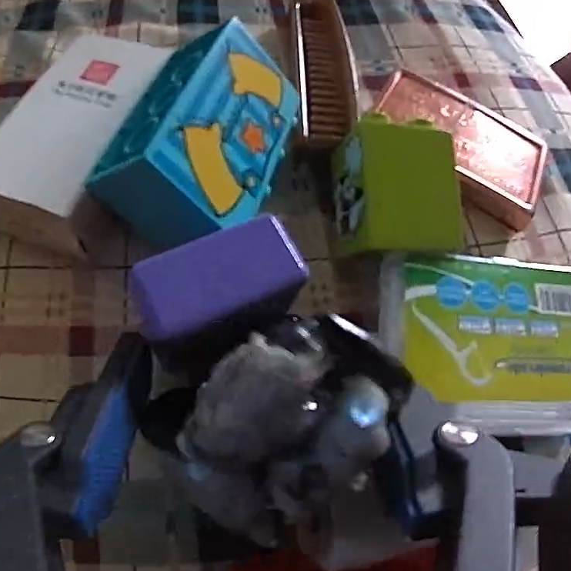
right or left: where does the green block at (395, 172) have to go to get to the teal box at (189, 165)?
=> Left.
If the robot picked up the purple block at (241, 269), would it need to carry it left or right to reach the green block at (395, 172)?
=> Right.
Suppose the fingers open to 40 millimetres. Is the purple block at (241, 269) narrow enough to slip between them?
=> Yes.
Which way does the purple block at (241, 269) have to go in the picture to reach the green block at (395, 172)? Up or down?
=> Up.
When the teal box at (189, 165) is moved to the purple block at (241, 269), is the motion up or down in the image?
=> Down.
